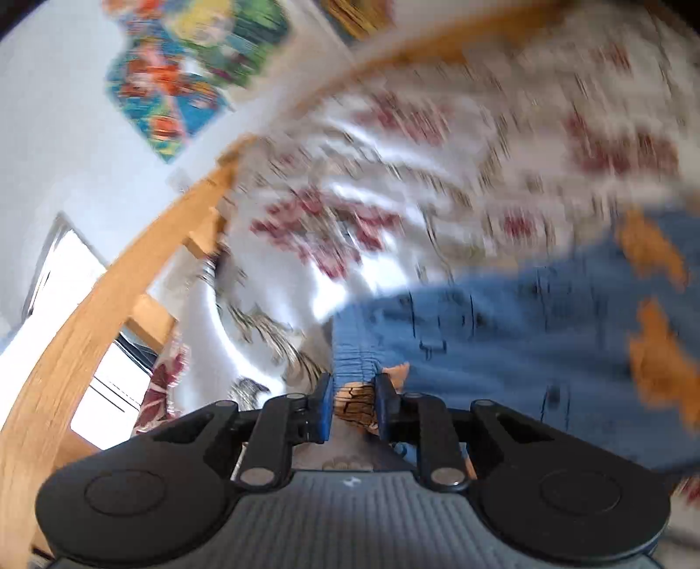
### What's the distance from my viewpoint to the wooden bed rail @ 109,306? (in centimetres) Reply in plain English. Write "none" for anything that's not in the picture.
27.5cm from the camera.

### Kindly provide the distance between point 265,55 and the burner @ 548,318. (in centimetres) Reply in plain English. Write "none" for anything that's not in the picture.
none

